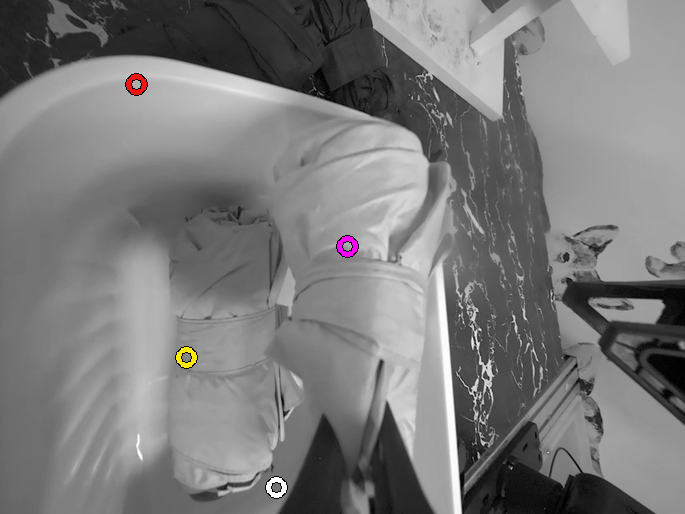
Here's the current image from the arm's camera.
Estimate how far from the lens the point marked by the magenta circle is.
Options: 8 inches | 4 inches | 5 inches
4 inches
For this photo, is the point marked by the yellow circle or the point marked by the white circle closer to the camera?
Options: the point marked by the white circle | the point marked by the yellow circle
the point marked by the yellow circle
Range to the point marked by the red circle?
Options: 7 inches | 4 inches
4 inches
